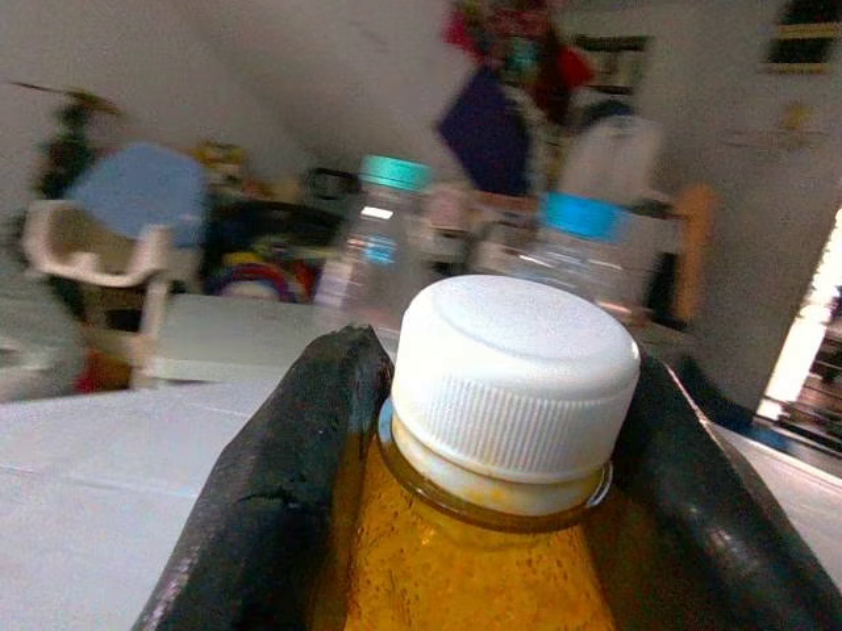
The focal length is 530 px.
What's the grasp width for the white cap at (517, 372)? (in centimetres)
2.8

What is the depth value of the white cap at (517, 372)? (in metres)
0.058

